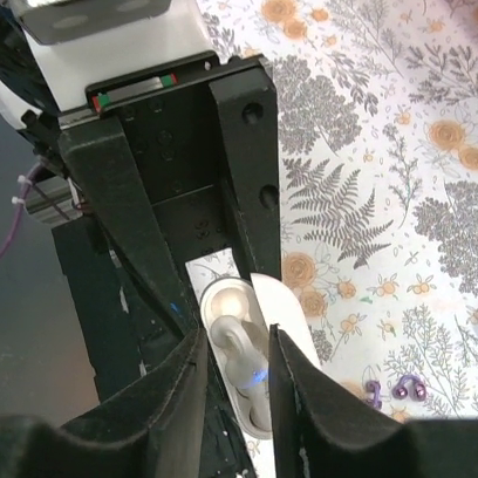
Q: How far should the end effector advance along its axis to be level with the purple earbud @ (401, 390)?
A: 126 millimetres
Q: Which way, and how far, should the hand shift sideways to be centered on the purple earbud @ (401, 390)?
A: right: 158 millimetres
